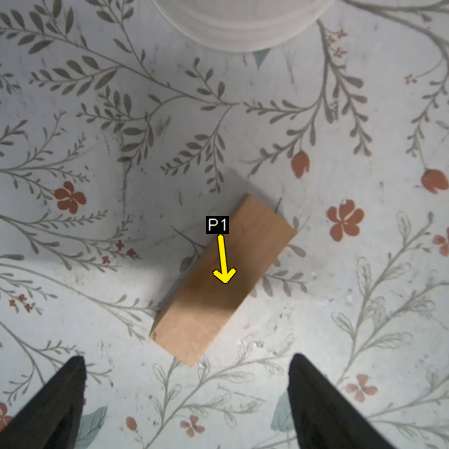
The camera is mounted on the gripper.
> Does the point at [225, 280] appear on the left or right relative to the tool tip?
Right.
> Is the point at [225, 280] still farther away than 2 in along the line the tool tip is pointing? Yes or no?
No.
